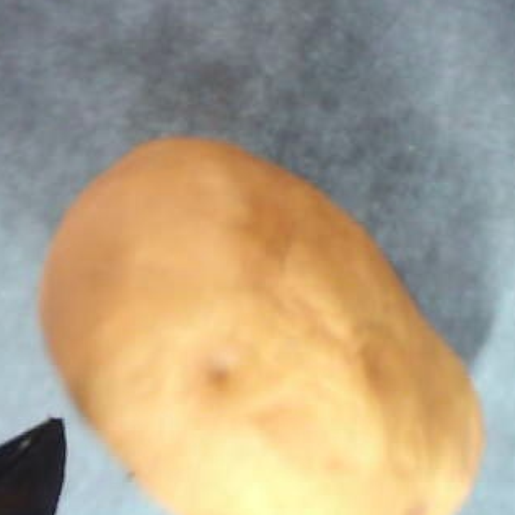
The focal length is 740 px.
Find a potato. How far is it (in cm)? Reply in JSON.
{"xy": [256, 359], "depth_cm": 11.3}
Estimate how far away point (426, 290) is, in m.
0.169
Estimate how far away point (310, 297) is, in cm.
11.6
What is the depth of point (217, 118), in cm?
15.5
